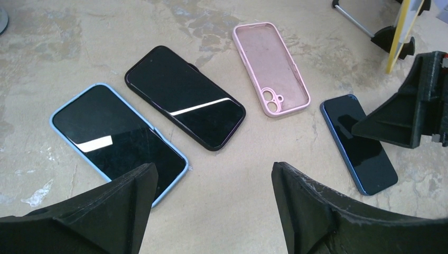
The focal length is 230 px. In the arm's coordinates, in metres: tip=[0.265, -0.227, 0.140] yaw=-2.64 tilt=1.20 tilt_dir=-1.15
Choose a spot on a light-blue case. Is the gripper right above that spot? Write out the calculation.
Light-blue case: at (170, 145)
Going straight down, the gripper lands at: (195, 188)
Gap right in the picture ≈ -0.033 m
Gap up in the picture ≈ 0.046 m
Picture right, in the arm's axes = (cos(yaw), sin(yaw)) = (cos(-2.64), sin(-2.64)) = (-0.877, -0.481)
Picture up, in the arm's axes = (-sin(yaw), cos(yaw)) = (0.481, -0.877)
Move = gap right · picture right + gap up · picture up = -0.033 · (-0.877, -0.481) + 0.046 · (0.481, -0.877) = (0.051, -0.024) m
New position = tip + move = (0.265, -0.227) + (0.051, -0.024) = (0.316, -0.251) m
Distance to move = √(0.051² + (-0.024)²) = 0.056 m
Lined up (within 0.02 m)? 0.056 ≥ 0.02, so no
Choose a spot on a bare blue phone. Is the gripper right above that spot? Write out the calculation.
Bare blue phone: at (359, 144)
Going straight down, the gripper lands at: (195, 188)
Gap right in the picture ≈ 0.232 m
Gap up in the picture ≈ 0.068 m
Picture right, in the arm's axes = (cos(yaw), sin(yaw)) = (cos(-2.64), sin(-2.64)) = (-0.877, -0.481)
Picture up, in the arm's axes = (-sin(yaw), cos(yaw)) = (0.481, -0.877)
Move = gap right · picture right + gap up · picture up = 0.232 · (-0.877, -0.481) + 0.068 · (0.481, -0.877) = (-0.171, -0.171) m
New position = tip + move = (0.265, -0.227) + (-0.171, -0.171) = (0.094, -0.398) m
Distance to move = √((-0.171)² + (-0.171)²) = 0.242 m
Lined up (within 0.02 m)? 0.242 ≥ 0.02, so no
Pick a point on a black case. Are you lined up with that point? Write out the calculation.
Black case: at (185, 96)
Going straight down, the gripper lands at: (195, 188)
Gap right in the picture ≈ -0.021 m
Gap up in the picture ≈ 0.111 m
Picture right, in the arm's axes = (cos(yaw), sin(yaw)) = (cos(-2.64), sin(-2.64)) = (-0.877, -0.481)
Picture up, in the arm's axes = (-sin(yaw), cos(yaw)) = (0.481, -0.877)
Move = gap right · picture right + gap up · picture up = -0.021 · (-0.877, -0.481) + 0.111 · (0.481, -0.877) = (0.072, -0.087) m
New position = tip + move = (0.265, -0.227) + (0.072, -0.087) = (0.337, -0.314) m
Distance to move = √(0.072² + (-0.087)²) = 0.113 m
Lined up (within 0.02 m)? 0.113 ≥ 0.02, so no
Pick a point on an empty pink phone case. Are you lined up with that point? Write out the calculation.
Empty pink phone case: at (270, 67)
Going straight down, the gripper lands at: (195, 188)
Gap right in the picture ≈ 0.100 m
Gap up in the picture ≈ 0.177 m
Picture right, in the arm's axes = (cos(yaw), sin(yaw)) = (cos(-2.64), sin(-2.64)) = (-0.877, -0.481)
Picture up, in the arm's axes = (-sin(yaw), cos(yaw)) = (0.481, -0.877)
Move = gap right · picture right + gap up · picture up = 0.100 · (-0.877, -0.481) + 0.177 · (0.481, -0.877) = (-0.003, -0.203) m
New position = tip + move = (0.265, -0.227) + (-0.003, -0.203) = (0.262, -0.430) m
Distance to move = √((-0.003)² + (-0.203)²) = 0.203 m
Lined up (within 0.02 m)? 0.203 ≥ 0.02, so no
